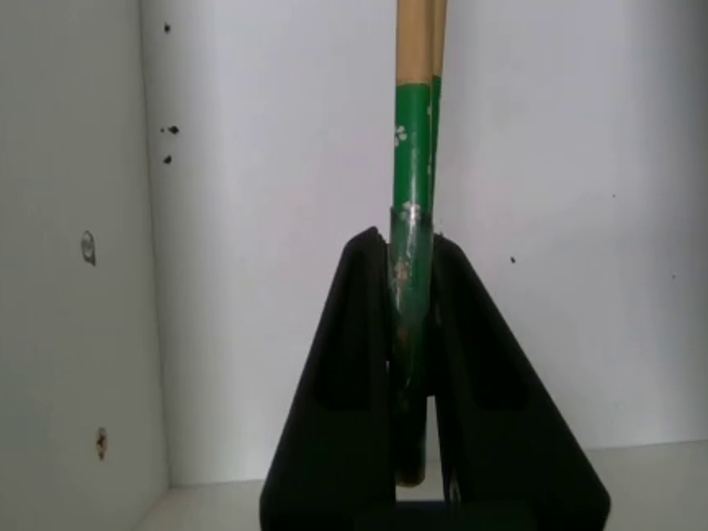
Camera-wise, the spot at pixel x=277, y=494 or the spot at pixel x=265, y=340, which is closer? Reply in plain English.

I'd say the spot at pixel x=277, y=494.

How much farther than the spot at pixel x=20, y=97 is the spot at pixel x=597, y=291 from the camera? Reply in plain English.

93 mm farther.

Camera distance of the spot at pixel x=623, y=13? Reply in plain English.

About 232 mm from the camera.

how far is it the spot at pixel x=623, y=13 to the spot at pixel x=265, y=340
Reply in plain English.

~214 mm

